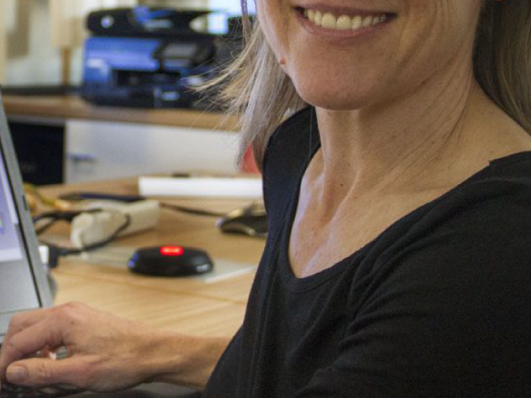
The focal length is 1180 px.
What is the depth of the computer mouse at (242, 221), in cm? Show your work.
Edge pixels: (218, 222), (267, 222)
Real span ≈ 9.1 cm
Span in pixels = 267 − 218 = 49 px
Distance from the camera = focal length × real span ÷ span in pixels = 1180 × 9.1 ÷ 49 = 219.1 cm
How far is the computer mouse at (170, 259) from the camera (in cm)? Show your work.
Edge pixels: (128, 261), (213, 261)
Real span ≈ 13.2 cm
Span in pixels = 213 − 128 = 85 px
Distance from the camera = focal length × real span ÷ span in pixels = 1180 × 13.2 ÷ 85 = 183.2 cm
